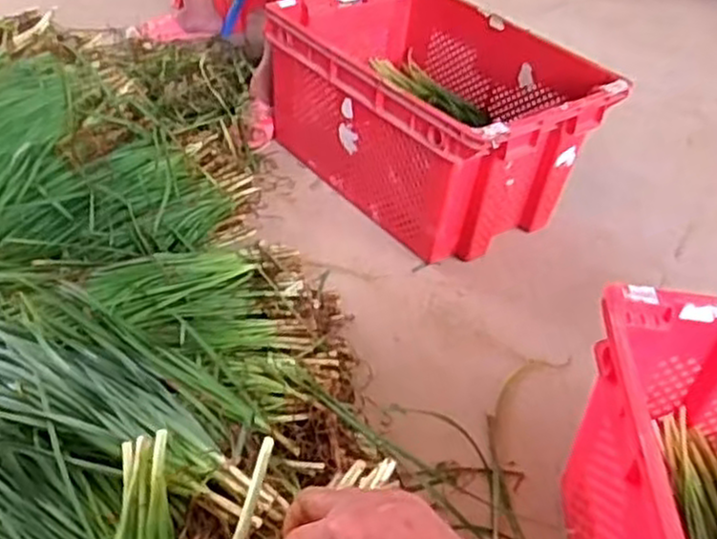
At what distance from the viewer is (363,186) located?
4.740ft

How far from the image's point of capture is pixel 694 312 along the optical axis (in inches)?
35.80

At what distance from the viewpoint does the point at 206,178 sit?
4.479ft

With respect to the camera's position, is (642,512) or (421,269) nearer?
(642,512)

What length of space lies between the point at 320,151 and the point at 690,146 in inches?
35.84

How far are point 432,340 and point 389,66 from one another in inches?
26.18

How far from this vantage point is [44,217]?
1.246 m

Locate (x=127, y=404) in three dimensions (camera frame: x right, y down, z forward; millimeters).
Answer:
(-258, 150, 822)

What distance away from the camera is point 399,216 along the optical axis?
54.79 inches

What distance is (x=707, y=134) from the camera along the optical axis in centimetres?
183.5

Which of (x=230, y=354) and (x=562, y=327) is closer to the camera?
(x=230, y=354)

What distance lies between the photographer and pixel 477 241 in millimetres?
1396

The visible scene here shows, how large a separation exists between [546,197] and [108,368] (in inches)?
35.79

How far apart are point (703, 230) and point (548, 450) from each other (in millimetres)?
713

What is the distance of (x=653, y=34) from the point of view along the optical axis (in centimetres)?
215.5

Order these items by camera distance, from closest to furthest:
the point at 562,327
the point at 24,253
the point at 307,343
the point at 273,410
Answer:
1. the point at 273,410
2. the point at 307,343
3. the point at 24,253
4. the point at 562,327

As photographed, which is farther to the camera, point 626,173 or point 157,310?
point 626,173

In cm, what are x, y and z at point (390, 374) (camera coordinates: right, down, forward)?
(5.0, 16.6, 119.5)

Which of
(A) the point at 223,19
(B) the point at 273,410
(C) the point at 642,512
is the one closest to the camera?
(C) the point at 642,512

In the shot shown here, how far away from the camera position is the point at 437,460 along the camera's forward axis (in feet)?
3.577

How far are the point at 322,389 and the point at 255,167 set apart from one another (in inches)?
28.79

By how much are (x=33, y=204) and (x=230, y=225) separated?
0.343 meters

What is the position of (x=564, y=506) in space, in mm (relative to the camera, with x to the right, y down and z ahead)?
(276, 319, 1024)
